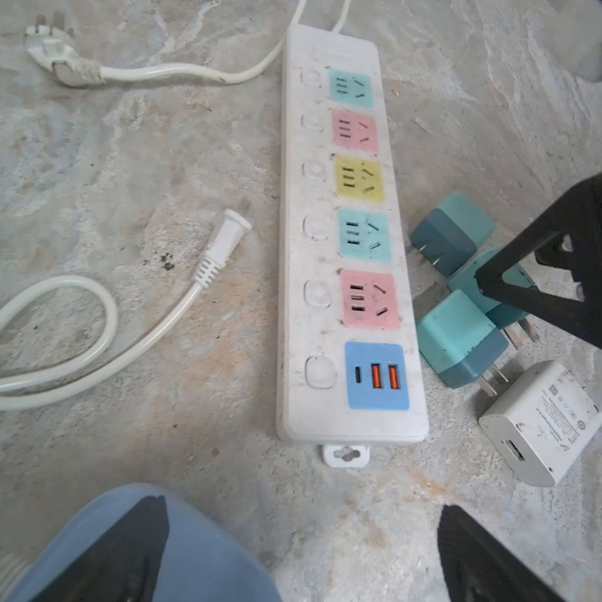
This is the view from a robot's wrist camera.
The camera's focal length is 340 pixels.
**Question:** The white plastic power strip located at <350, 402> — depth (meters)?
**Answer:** 0.174 meters.

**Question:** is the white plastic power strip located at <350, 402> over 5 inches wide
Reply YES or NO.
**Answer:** NO.

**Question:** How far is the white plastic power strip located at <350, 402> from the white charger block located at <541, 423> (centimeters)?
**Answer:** 11.8 centimeters.

